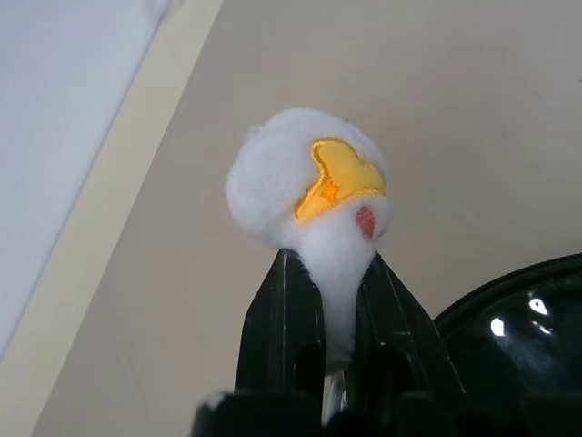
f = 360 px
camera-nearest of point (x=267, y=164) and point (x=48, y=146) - Point (x=267, y=164)
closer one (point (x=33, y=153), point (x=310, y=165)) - Point (x=310, y=165)
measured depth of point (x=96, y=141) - 0.50 m
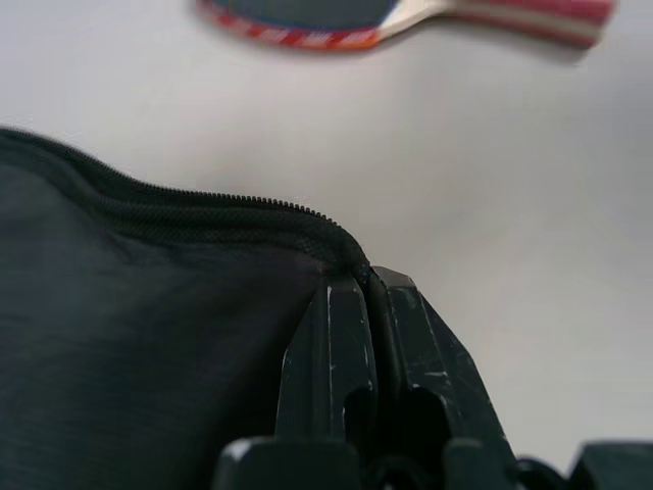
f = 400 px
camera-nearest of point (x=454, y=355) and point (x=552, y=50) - Point (x=454, y=355)
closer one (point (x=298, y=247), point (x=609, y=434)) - Point (x=298, y=247)
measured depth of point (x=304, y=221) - 0.11 m
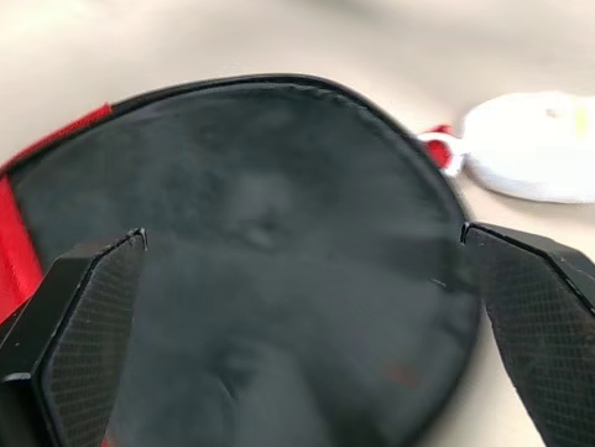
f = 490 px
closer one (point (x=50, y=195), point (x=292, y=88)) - Point (x=50, y=195)
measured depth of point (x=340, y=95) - 0.23 m
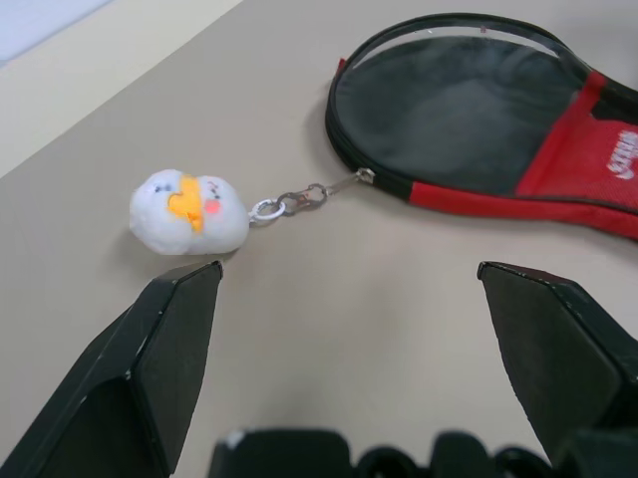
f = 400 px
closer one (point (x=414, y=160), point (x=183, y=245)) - Point (x=183, y=245)
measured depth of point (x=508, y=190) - 0.22 m
